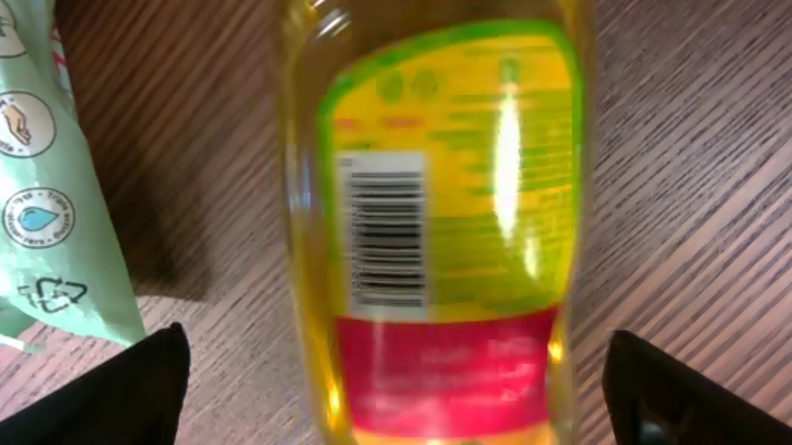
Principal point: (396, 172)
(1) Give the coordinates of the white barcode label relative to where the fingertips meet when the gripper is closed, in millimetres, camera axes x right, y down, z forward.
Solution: (-2, -34, -12)
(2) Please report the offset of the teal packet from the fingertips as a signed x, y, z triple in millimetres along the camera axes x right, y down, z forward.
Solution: (-79, -16, 8)
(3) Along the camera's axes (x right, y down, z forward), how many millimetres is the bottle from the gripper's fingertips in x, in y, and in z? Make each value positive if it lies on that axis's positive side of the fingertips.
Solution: (7, -57, -14)
